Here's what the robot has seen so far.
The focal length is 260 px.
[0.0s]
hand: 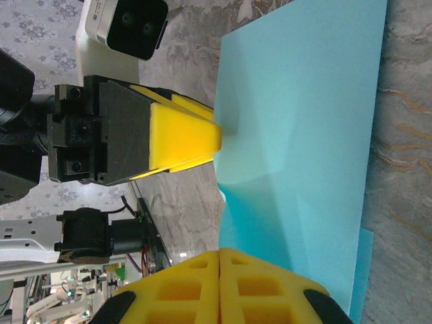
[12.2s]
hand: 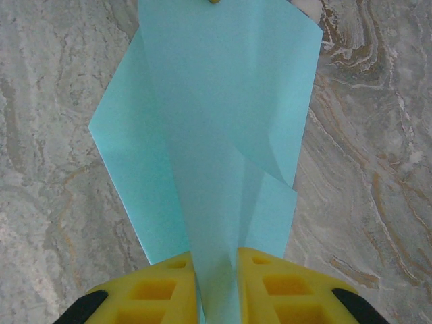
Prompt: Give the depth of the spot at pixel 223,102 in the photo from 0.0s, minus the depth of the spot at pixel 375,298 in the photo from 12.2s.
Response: 0.053 meters.

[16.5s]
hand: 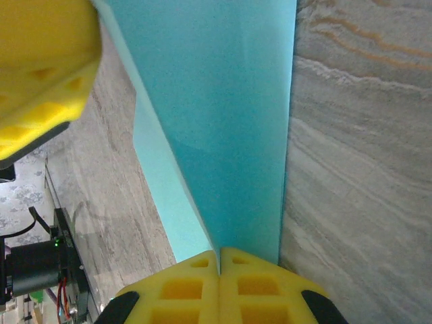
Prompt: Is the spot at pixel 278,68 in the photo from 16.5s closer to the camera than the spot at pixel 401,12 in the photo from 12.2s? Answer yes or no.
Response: Yes.

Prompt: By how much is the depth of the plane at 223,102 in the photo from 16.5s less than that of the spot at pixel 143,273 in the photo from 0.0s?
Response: 0.403 meters.

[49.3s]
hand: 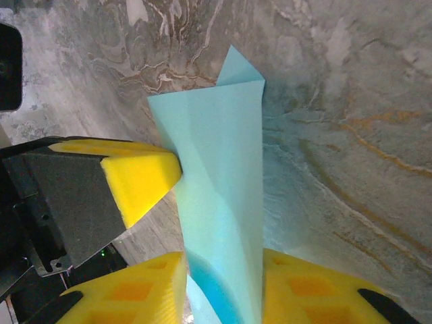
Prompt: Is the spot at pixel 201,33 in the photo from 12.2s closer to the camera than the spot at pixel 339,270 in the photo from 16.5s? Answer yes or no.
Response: No.

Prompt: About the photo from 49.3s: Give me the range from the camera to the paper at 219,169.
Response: 0.110 meters.

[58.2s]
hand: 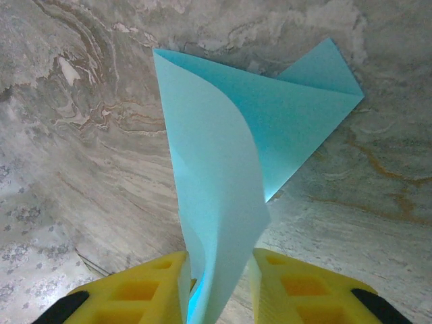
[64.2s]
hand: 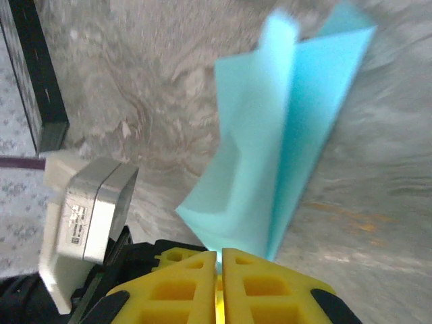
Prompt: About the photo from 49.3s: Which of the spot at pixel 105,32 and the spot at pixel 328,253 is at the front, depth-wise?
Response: The spot at pixel 328,253.

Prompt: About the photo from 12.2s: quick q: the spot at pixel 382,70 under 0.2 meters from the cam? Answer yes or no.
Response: Yes.

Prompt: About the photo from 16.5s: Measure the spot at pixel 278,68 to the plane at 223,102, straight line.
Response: 0.022 meters.

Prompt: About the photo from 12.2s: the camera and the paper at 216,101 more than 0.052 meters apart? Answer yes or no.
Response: Yes.

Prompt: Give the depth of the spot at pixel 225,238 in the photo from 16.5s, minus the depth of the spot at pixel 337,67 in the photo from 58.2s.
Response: 0.025 meters.

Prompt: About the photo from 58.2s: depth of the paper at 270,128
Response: 0.091 meters.

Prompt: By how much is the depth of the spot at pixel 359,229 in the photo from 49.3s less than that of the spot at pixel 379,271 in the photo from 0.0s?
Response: 0.029 meters.

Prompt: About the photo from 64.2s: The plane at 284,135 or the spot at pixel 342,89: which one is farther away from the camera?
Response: The plane at 284,135.

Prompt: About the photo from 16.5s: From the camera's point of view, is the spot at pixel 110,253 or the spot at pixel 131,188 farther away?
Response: The spot at pixel 110,253.

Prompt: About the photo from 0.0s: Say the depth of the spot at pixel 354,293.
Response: 0.110 meters.

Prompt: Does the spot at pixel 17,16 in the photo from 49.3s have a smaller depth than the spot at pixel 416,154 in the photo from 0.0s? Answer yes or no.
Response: No.

